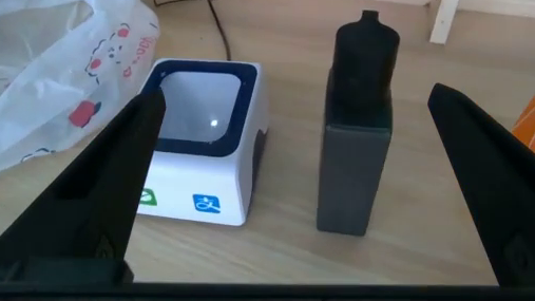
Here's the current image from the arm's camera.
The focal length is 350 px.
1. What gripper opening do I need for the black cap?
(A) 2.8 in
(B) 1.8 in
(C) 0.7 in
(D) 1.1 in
D
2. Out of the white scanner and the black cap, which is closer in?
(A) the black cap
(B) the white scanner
A
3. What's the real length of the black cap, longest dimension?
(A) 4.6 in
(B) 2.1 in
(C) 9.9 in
B
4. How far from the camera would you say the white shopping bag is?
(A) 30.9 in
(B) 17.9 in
B
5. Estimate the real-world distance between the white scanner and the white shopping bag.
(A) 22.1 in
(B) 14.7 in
B
